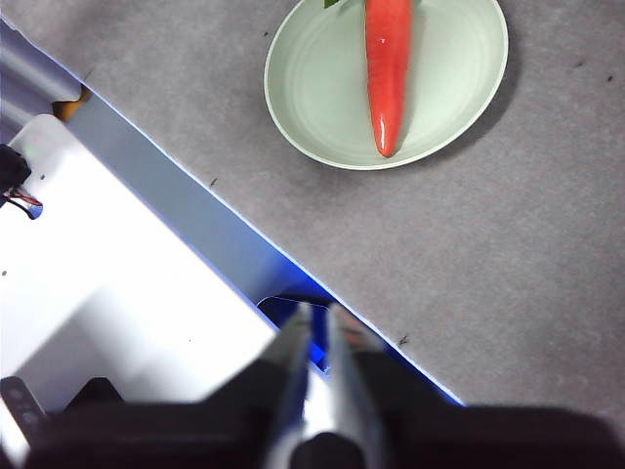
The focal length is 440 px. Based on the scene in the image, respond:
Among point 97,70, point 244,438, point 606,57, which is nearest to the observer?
point 244,438

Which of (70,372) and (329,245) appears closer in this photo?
(329,245)

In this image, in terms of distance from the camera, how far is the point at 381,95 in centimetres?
35.1

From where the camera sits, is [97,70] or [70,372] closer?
[70,372]

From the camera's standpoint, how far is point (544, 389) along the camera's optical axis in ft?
0.94

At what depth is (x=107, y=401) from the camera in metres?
0.36

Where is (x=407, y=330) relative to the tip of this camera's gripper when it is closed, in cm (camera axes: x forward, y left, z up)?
(18.6, -6.4, -4.5)

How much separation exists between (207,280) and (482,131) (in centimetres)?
25.5

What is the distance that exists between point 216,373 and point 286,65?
27.9cm

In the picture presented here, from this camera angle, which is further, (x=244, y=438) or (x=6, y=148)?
(x=6, y=148)

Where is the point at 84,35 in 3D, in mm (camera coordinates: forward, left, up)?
(506, 270, 226)

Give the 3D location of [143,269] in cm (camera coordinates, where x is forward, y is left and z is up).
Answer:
(39.7, 15.9, -3.2)

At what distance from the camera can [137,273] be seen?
1.304 feet

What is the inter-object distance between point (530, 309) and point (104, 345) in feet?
1.14

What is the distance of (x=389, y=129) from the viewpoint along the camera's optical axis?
13.67 inches

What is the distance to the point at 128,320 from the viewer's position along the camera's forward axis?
1.269 ft

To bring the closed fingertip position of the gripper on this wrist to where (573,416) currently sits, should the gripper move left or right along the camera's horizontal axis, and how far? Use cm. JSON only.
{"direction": "right", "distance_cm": 3.3}

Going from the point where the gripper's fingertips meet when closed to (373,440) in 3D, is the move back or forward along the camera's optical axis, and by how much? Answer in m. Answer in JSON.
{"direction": "back", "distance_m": 0.047}

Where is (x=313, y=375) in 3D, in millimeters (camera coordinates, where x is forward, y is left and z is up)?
(321, 5, -104)

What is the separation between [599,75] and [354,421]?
345mm

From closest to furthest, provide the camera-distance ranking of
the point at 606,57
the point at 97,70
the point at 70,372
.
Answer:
the point at 606,57, the point at 70,372, the point at 97,70

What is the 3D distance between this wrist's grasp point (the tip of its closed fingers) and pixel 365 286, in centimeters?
20.7

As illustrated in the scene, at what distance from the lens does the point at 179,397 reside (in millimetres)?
356

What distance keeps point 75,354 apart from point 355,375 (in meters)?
0.38

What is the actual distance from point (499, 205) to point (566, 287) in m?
0.07

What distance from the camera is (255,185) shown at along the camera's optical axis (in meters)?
0.39

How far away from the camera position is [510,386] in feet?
0.96
